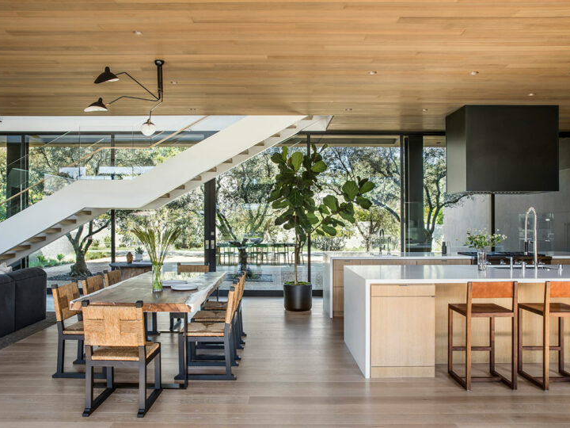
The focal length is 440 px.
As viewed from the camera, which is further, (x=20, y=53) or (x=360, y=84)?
(x=360, y=84)

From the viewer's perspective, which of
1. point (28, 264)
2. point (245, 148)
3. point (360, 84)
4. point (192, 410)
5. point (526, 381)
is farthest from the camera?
point (28, 264)

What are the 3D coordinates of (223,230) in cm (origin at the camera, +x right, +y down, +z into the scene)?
(-112, 30, 811)

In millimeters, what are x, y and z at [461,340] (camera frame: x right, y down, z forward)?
(1750, 1248, 4388)

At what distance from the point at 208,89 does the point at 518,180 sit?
13.1ft

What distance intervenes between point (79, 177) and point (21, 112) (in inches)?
48.3

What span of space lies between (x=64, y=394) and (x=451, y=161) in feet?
17.0

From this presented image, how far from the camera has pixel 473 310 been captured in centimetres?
375

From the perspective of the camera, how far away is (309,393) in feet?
11.8

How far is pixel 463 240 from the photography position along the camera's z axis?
7.69 meters

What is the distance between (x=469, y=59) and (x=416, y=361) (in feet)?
9.26

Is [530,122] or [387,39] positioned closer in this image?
[387,39]

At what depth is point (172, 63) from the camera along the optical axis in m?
4.28

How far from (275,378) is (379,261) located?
2949 millimetres

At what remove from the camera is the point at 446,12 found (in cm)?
320

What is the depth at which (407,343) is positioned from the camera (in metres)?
3.96

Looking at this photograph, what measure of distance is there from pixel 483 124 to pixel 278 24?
3468mm

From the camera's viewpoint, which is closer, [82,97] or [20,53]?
[20,53]

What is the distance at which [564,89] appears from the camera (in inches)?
203

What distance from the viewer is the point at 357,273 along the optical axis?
4345 mm

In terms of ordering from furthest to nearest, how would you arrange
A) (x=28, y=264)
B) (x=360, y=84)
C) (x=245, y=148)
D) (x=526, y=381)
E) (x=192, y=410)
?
(x=28, y=264) → (x=245, y=148) → (x=360, y=84) → (x=526, y=381) → (x=192, y=410)

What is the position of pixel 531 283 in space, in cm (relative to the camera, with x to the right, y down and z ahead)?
(237, 67, 426)

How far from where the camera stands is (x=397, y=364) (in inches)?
156
